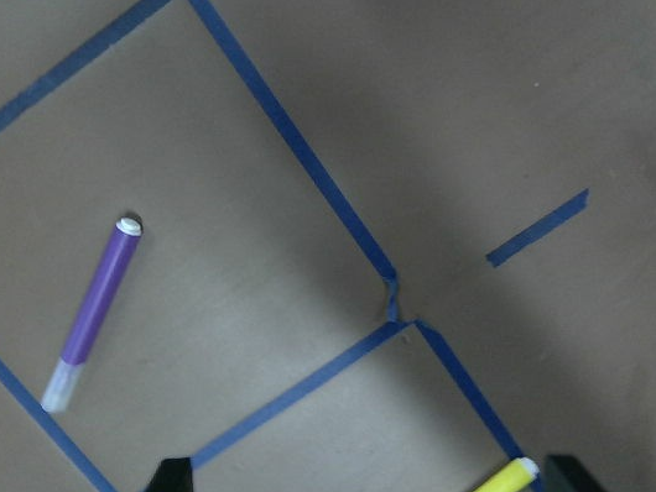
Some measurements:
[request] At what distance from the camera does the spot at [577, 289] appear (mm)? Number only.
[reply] 364
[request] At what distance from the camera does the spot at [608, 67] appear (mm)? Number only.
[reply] 338
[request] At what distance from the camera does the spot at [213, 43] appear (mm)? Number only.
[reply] 330
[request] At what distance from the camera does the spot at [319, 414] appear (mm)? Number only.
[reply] 375
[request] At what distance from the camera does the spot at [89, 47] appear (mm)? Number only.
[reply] 328
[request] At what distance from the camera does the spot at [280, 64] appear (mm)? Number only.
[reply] 333
